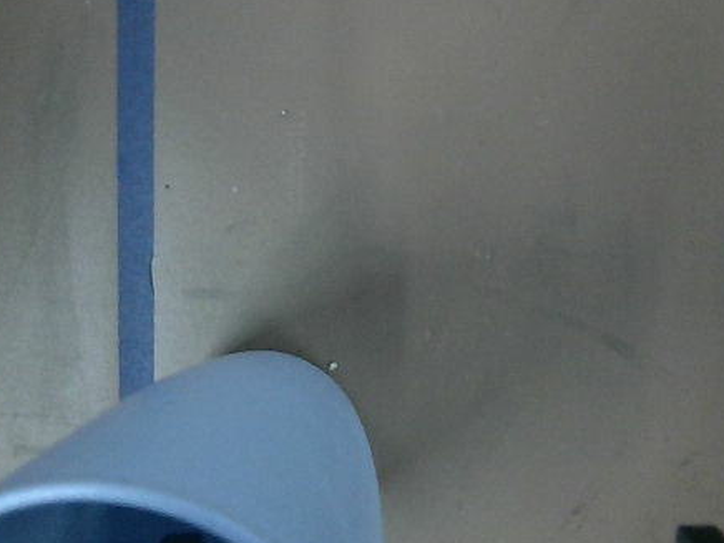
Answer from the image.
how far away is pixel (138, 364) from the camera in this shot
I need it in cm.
It's about 21.5 centimeters away.
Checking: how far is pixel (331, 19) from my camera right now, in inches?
Roughly 7.5 inches.
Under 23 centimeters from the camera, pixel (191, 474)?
yes
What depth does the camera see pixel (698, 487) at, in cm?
20.3 centimeters from the camera.
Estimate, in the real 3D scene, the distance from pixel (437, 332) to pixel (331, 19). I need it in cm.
roughly 8.5 centimeters
